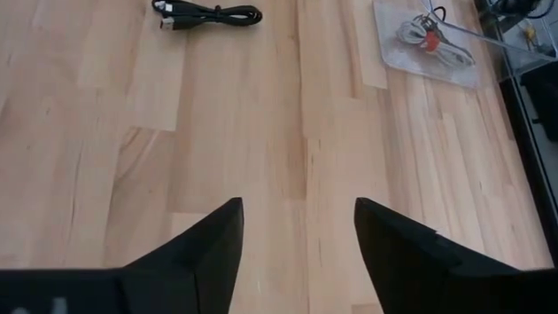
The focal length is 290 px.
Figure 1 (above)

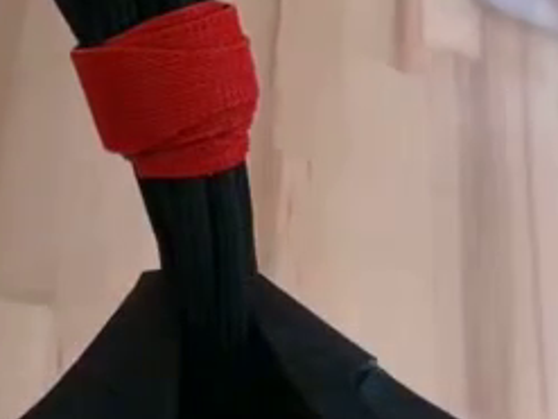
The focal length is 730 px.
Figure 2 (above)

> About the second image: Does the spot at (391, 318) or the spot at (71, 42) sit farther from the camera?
The spot at (391, 318) lies farther out.
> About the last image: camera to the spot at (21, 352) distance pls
I'd say 26.3 cm.
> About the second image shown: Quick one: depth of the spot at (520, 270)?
41.5 cm.
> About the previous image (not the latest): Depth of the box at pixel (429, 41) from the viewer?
That's 44.0 cm.
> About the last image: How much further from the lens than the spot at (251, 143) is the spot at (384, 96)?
5.3 cm farther.
